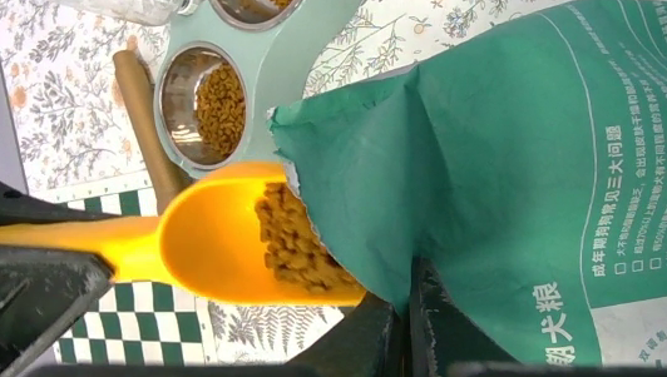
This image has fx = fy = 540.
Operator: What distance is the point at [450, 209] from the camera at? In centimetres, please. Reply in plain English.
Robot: Somewhere near 15.0 cm.
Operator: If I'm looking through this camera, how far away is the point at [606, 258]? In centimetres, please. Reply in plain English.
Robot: Roughly 15.0 cm.
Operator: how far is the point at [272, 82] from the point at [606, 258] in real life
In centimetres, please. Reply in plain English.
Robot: I get 39.5 cm.
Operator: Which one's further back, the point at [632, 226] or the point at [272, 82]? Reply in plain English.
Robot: the point at [272, 82]
